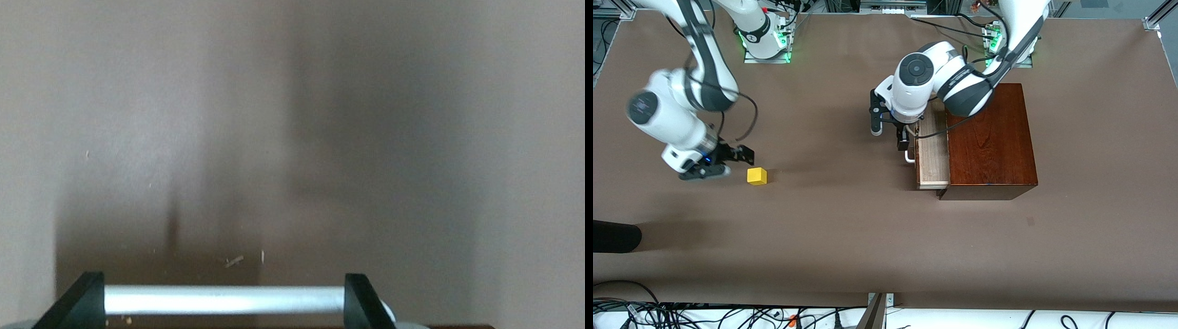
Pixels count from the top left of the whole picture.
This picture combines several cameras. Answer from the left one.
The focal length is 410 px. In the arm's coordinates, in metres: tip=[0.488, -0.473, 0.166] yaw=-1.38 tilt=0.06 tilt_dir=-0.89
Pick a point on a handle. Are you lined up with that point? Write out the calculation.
Handle: at (222, 300)
Going straight down, the gripper lands at: (227, 190)
Offset right in the image: about -0.003 m
Offset up in the image: about -0.041 m
Image right, in the arm's axes = (cos(yaw), sin(yaw)) = (cos(-1.38), sin(-1.38)) = (0.190, -0.982)
Image up, in the arm's axes = (-sin(yaw), cos(yaw)) = (0.982, 0.190)
Move = offset right * image right + offset up * image up = -0.003 * (0.190, -0.982) + (-0.041) * (0.982, 0.190) = (-0.041, -0.005) m
Goal = tip + move = (0.488, -0.473) + (-0.041, -0.005) = (0.447, -0.478) m
Length of the move = sqrt((-0.041)^2 + (-0.005)^2) = 0.041 m
Lined up (within 0.02 m)? 0.041 >= 0.02, so no
